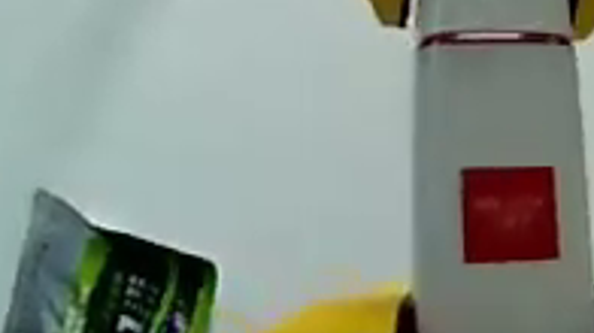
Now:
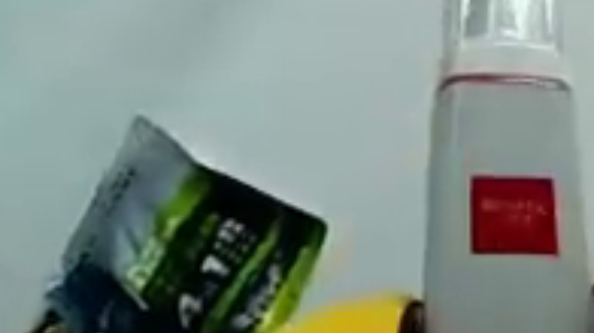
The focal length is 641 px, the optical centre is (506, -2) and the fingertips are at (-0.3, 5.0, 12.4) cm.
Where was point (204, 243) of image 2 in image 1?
[116, 303]
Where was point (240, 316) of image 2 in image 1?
out of view
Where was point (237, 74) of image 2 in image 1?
[120, 127]
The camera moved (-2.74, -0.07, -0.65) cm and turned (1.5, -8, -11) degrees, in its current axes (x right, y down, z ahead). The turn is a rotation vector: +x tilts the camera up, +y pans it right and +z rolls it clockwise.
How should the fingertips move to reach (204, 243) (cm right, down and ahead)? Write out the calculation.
In image 1: (116, 303)
Lens distortion: too large to triangulate
Estimated depth ≈ 23.6 cm
Right of the camera ≈ -12.8 cm
Down from the camera ≈ 10.4 cm
From the fingertips = (right, down, depth) − fingertips = (-12.8, 10.4, 23.6) − (-0.3, 5.0, 12.4) = (-12.5, 5.4, 11.2) cm
Would closing now pinch that exact spot? no
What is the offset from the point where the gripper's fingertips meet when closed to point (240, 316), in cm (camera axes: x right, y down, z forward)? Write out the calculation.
In image 1: out of view, so can't triangulate
Estimated depth ≈ 20.7 cm
Right of the camera ≈ -10.1 cm
Down from the camera ≈ 12.1 cm
From the fingertips = (right, down, depth) − fingertips = (-10.1, 12.1, 20.7) − (-0.3, 5.0, 12.4) = (-9.8, 7.1, 8.3) cm
Would closing now pinch that exact spot? no
